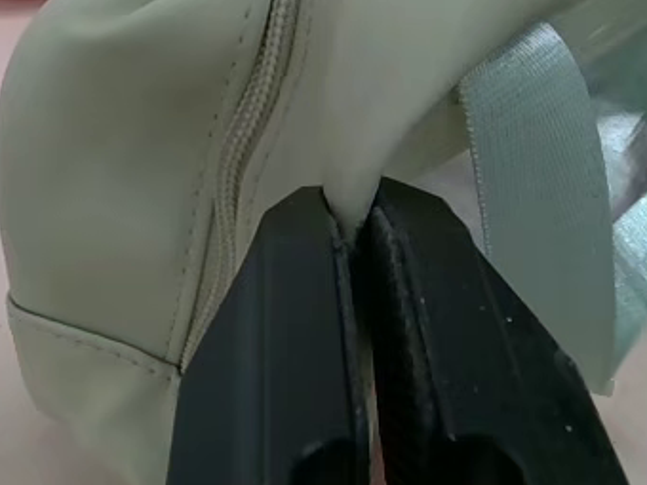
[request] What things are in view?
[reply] A pale zippered bag-like item, a ribbon-like strap, some shiny material and two black gripper fingers.
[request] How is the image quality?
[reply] Soft and slightly blurry, with dim lighting.
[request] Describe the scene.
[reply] Two black gripper fingers are pinching part of a pale, smooth bag-like item with a zipper and stitched seams. A light grey-green ribbon or strap hangs to the right, next to something shiny and clear-looking. The surface behind them is pale pinkish.
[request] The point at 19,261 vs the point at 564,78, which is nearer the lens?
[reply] the point at 564,78
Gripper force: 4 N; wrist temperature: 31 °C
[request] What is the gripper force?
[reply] 4 N.
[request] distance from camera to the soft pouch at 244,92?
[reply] 11.4 centimetres
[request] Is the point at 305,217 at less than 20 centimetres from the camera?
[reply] yes
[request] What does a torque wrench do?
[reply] It tightens a bolt or nut to a chosen torque.
